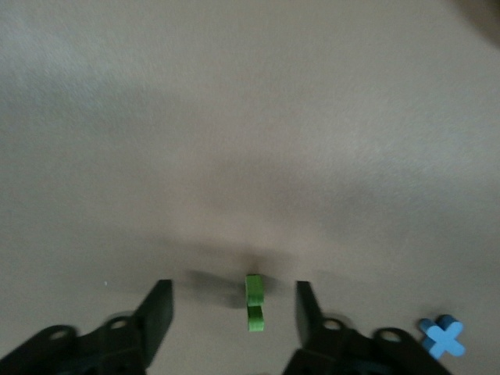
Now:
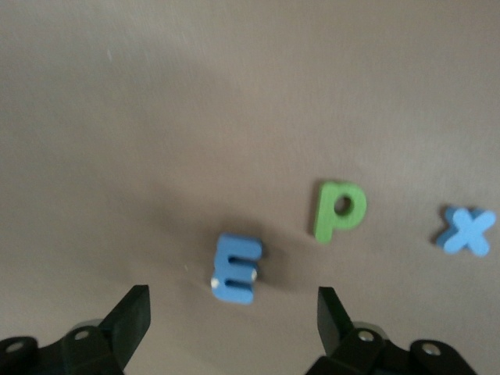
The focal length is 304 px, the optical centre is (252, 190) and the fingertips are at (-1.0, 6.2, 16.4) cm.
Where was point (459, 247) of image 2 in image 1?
[440, 353]
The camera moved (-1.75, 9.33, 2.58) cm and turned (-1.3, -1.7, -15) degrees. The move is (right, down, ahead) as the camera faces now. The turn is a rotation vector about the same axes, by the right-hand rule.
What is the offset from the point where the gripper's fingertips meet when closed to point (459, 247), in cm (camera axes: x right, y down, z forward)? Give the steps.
Match in image 1: (440, 353)
Lens distortion: small
With the camera's turn undone = (440, 353) rotated by (1.3, 1.7, 15) degrees = (402, 391)
Shift in y = 391 - 247 = 144 px
Pixels from centre = 391 - 190 = 201 px
Depth = (focal length * move down - pixels from centre * move ahead) / shift = (304 * 9.33 - 201 * 2.58) / 144 = (2836.32 - 518.58) / 144 = 2317.74 / 144 = 16.1 cm
Right of the camera = (x - centre x) * depth / focal length = (459 - 252) * 16.1 / 304 = 11.0 cm
Down from the camera = (y - centre y) * depth / focal length = (247 - 190) * 16.1 / 304 = 3.0 cm
Offset = (right, down, depth) - fingertips = (11.0, 3.0, 16.1) - (-1.0, 6.2, 16.4) = (12.0, -3.2, -0.3) cm
Between the fingers? no
